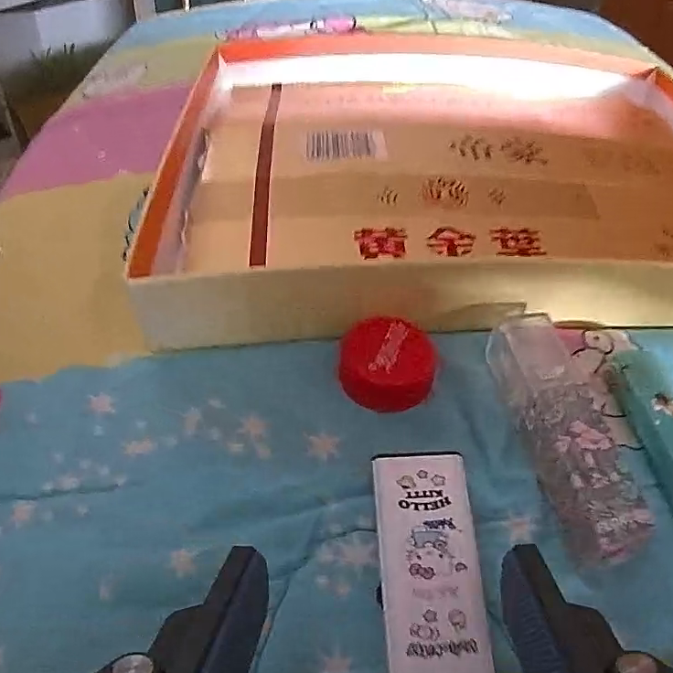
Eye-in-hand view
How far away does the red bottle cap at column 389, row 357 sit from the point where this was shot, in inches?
Roughly 6.6 inches from the viewpoint.

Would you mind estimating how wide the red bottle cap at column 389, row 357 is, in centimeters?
About 2.9 centimeters.

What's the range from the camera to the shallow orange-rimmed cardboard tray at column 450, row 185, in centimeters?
Roughly 23.3 centimeters.

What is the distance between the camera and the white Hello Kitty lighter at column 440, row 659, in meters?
I'd estimate 0.120 meters.

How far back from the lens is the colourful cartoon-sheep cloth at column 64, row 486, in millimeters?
About 148 millimeters from the camera.

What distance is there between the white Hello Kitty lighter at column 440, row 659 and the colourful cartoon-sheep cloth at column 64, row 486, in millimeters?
Just about 118 millimeters.

